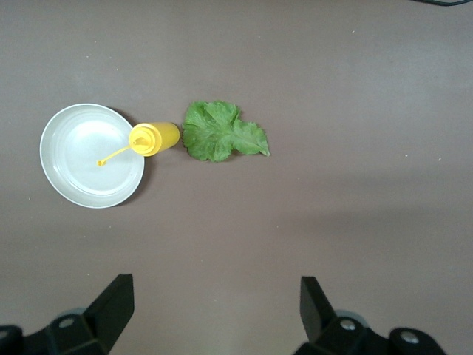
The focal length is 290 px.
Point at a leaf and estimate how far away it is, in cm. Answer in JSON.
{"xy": [214, 131], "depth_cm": 53.4}
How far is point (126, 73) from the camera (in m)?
0.525
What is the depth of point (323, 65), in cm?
51.5
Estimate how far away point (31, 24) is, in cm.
51.2
